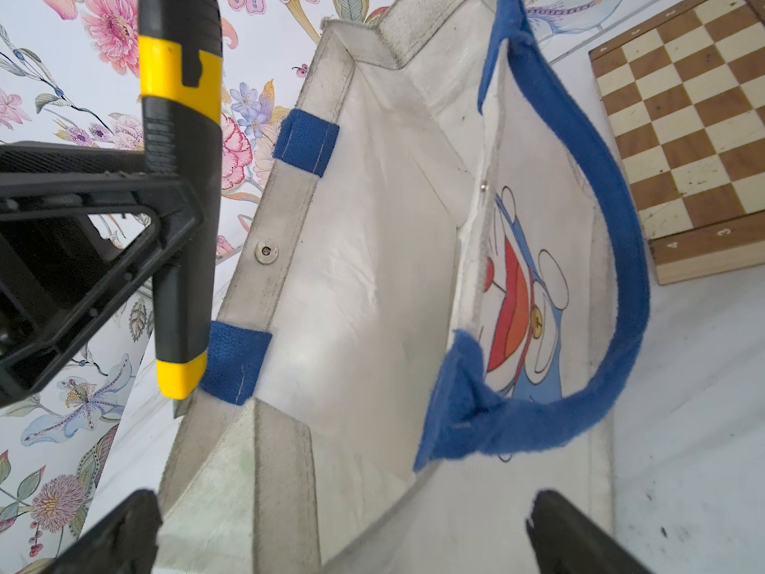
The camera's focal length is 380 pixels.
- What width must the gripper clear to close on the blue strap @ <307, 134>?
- 1.4 in
